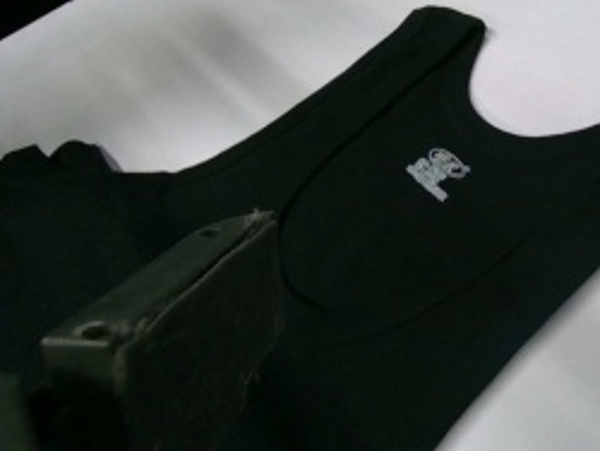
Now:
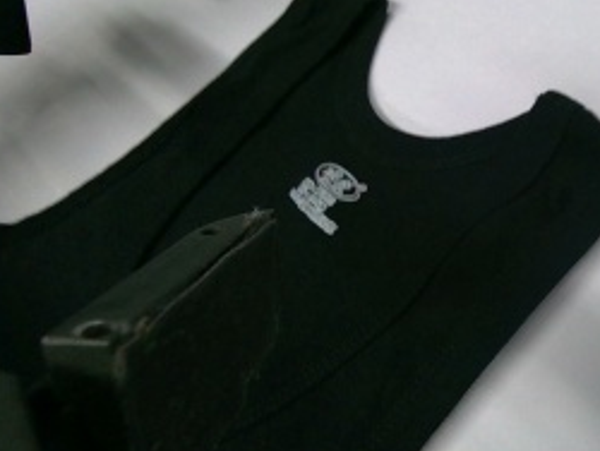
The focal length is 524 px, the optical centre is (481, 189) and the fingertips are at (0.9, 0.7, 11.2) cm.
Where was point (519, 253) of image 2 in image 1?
[591, 225]
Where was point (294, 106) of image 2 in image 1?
[408, 102]
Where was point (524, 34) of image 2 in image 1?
[597, 64]
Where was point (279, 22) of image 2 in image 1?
[394, 35]
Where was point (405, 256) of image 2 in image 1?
[502, 220]
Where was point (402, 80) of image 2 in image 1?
[497, 90]
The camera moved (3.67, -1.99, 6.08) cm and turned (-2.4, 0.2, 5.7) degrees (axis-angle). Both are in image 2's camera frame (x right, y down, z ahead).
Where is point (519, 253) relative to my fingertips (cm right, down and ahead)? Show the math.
In image 1: (591, 225)
Lens distortion: small
With the camera's turn undone = (591, 225) rotated by (2.4, -0.2, -5.7) degrees = (591, 192)
Disparity in x = 591 - 519 = 72 px
Pixels from centre = 591 - 481 = 110 px
Depth = (focal length * move right - pixels from centre * move ahead) / disparity = (524 * 3.67 - 110 * 6.08) / 72 = (1923.08 - 668.8) / 72 = 1254.28 / 72 = 17.4 cm
Right of the camera = (x - centre x) * depth / focal length = (519 - 481) * 17.4 / 524 = 1.3 cm
Down from the camera = (y - centre y) * depth / focal length = (253 - 189) * 17.4 / 524 = 2.1 cm
Offset = (right, down, depth) - fingertips = (1.3, 2.1, 17.4) - (0.9, 0.7, 11.2) = (0.4, 1.4, 6.2) cm
Between the fingers? no
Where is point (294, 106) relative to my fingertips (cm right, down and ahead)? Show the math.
In image 1: (408, 102)
Lens distortion: small
With the camera's turn undone = (408, 102) rotated by (2.4, -0.2, -5.7) degrees = (396, 87)
Disparity in x = 396 - 294 = 102 px
Pixels from centre = 396 - 481 = -85 px
Depth = (focal length * move right - pixels from centre * move ahead) / disparity = (524 * 3.67 - (-85) * 6.08) / 102 = (1923.08 - (-516.8)) / 102 = 2439.88 / 102 = 23.9 cm
Right of the camera = (x - centre x) * depth / focal length = (294 - 481) * 23.9 / 524 = -8.5 cm
Down from the camera = (y - centre y) * depth / focal length = (106 - 189) * 23.9 / 524 = -3.8 cm
Offset = (right, down, depth) - fingertips = (-8.5, -3.8, 23.9) - (0.9, 0.7, 11.2) = (-9.4, -4.5, 12.7) cm
Between the fingers? no
